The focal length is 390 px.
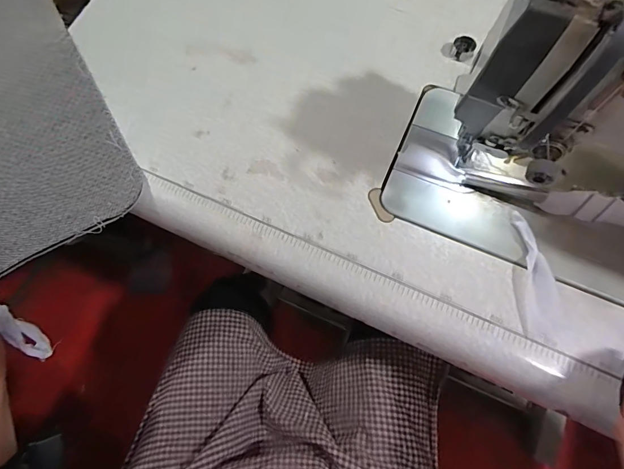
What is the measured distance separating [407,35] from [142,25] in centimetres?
35.6

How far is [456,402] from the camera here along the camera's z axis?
1.13m

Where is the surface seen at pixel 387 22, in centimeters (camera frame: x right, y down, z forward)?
(9.6, -27.7, 52.6)

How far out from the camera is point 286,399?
0.55m

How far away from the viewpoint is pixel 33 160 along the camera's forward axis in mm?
413

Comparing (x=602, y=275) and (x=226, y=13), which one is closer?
(x=602, y=275)

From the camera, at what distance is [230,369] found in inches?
20.96

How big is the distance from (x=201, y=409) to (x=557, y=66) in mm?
506

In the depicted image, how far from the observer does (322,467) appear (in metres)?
0.47

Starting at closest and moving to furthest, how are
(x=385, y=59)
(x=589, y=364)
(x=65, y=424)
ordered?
1. (x=589, y=364)
2. (x=385, y=59)
3. (x=65, y=424)

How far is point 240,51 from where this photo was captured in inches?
19.71

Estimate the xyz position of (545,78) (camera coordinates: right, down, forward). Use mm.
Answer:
(154, -105, 283)

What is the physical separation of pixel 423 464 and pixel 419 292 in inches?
9.39

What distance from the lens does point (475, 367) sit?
1.350 ft

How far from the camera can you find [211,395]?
510 mm

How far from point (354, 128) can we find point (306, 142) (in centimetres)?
6.0

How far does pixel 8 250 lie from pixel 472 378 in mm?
1085

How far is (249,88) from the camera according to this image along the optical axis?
1.565 feet

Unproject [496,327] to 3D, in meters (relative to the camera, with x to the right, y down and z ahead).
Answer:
(0.177, 0.090, 0.404)

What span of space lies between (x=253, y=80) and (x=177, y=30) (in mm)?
144

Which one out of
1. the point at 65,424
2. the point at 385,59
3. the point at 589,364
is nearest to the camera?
the point at 589,364

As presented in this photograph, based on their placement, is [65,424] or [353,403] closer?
[353,403]
